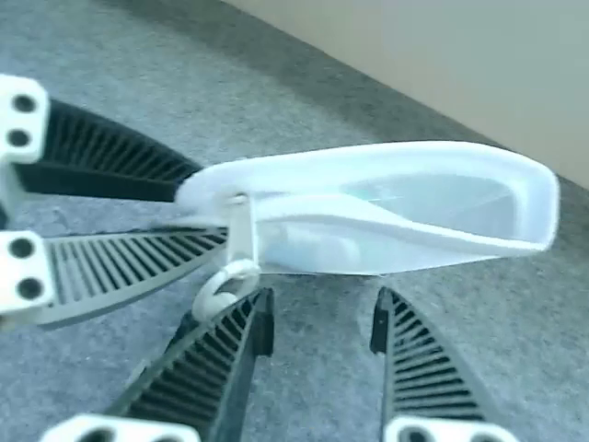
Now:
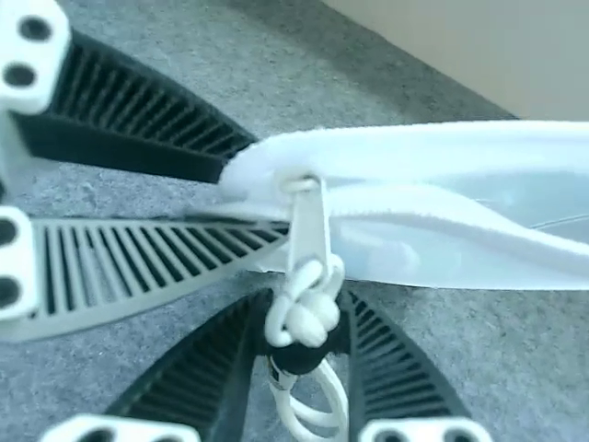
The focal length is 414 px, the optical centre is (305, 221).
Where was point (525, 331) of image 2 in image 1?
[465, 307]
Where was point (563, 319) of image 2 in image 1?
[497, 293]
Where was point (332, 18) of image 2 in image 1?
[274, 36]
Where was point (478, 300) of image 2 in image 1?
[422, 284]
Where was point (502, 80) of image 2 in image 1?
[433, 85]
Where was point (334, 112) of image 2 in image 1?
[283, 125]
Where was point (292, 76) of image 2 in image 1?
[240, 94]
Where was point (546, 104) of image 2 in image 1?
[472, 104]
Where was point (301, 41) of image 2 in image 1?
[247, 60]
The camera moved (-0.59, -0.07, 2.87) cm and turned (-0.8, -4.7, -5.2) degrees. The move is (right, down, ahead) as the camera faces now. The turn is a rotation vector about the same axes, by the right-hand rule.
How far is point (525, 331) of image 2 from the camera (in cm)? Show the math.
Match in image 1: (465, 307)
Lens distortion: small
Without the rotation = (465, 307) rotated by (0.8, 4.7, 5.2) degrees = (496, 320)
Parallax in x = 496 - 525 = -29 px
Pixels from centre = 496 - 305 = 191 px
Depth = (focal length · move right - pixels from centre · move ahead) / parallax = (414 · (-0.59) - 191 · 2.87) / (-29) = (-244.26 - 548.17) / (-29) = -792.43 / (-29) = 27.3 cm
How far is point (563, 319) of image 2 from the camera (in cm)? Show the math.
Match in image 1: (497, 293)
Lens distortion: small
Without the rotation = (497, 293) rotated by (0.8, 4.7, 5.2) degrees = (532, 309)
Parallax in x = 532 - 563 = -31 px
Pixels from centre = 532 - 305 = 227 px
Depth = (focal length · move right - pixels from centre · move ahead) / parallax = (414 · (-0.59) - 227 · 2.87) / (-31) = (-244.26 - 651.49) / (-31) = -895.75 / (-31) = 28.9 cm
